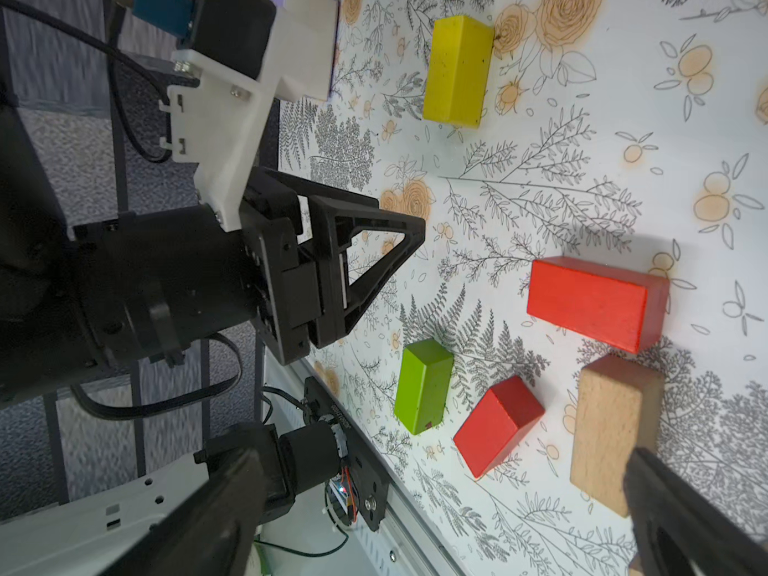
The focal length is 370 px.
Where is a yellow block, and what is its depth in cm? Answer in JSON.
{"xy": [460, 57], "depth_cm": 23.7}
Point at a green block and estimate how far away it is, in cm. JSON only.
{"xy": [427, 359], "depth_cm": 28.5}
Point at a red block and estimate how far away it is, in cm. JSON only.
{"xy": [604, 302], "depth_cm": 17.3}
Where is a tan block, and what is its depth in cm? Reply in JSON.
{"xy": [619, 391], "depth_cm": 17.1}
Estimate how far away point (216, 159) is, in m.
0.154
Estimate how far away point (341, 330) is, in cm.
18.0
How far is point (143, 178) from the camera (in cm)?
49.5
